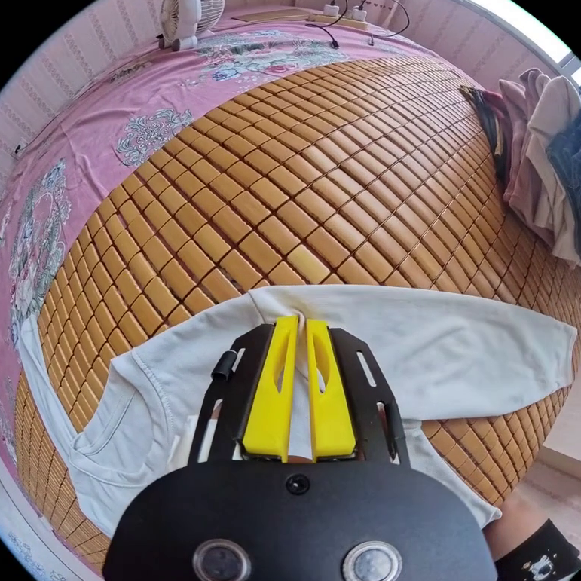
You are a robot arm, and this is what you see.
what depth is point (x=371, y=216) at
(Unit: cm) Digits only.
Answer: 21.4
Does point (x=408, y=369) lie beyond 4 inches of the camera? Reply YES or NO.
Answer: YES
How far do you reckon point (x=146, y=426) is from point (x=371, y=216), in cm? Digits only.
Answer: 34.1
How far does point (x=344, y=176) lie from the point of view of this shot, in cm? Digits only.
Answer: 22.4
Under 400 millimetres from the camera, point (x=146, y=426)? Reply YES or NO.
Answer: YES
